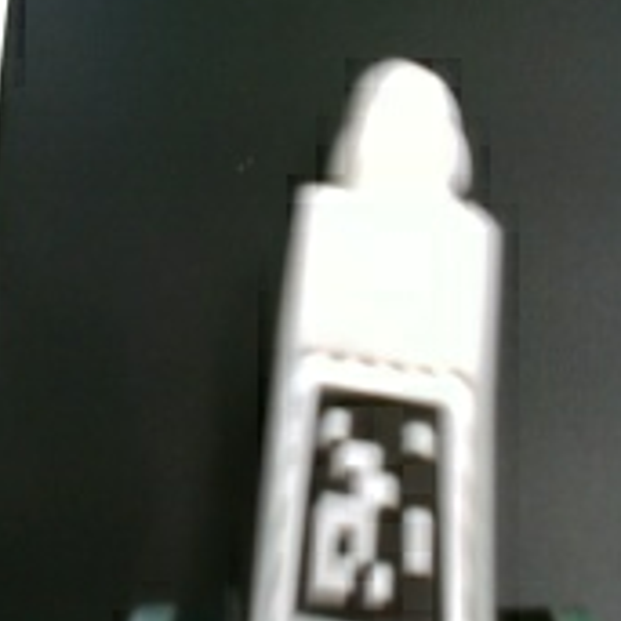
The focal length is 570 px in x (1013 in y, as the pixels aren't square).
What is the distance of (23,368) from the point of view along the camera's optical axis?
0.120 m

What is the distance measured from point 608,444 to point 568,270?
0.025 metres

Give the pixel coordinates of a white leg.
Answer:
[383,415]

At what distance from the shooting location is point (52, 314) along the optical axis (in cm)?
12.4

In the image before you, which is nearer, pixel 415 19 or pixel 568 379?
pixel 568 379

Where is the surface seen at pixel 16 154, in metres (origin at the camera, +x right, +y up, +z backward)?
(-0.070, 0.021, -0.140)

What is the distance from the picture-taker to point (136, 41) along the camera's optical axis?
153 millimetres

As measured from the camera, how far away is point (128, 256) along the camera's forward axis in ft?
0.425

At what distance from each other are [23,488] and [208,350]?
0.124 ft

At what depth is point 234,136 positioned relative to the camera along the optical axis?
0.142m

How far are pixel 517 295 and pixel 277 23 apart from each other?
0.245 ft

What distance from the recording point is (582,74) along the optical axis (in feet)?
0.487

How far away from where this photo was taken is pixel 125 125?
0.143 m

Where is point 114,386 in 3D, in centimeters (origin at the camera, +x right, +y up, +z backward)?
(-4.0, -0.9, -11.8)

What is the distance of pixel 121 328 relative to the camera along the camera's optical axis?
123 millimetres
